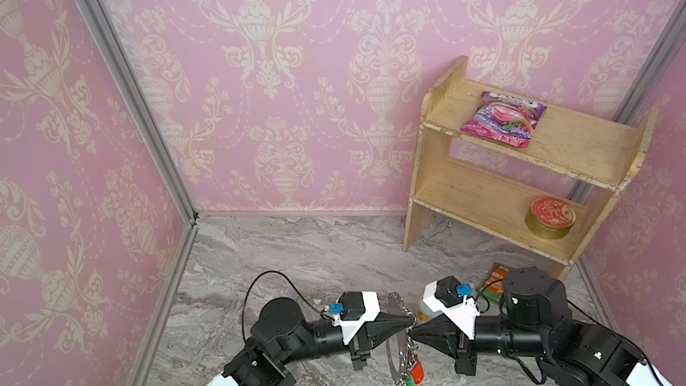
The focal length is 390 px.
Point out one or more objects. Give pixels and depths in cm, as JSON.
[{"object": "red round tin", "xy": [549, 218], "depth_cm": 87.3}, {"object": "wooden two-tier shelf", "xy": [552, 227], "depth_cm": 86.3}]
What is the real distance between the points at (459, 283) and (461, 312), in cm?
6.6
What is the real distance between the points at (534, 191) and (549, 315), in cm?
60.6
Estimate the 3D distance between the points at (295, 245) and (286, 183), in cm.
19.4
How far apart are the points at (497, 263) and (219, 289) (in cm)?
77.1
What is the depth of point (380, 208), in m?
1.265
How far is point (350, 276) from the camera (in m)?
1.083
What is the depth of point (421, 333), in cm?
60.1
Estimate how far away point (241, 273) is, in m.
1.095
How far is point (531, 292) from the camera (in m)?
0.477
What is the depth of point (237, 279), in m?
1.078
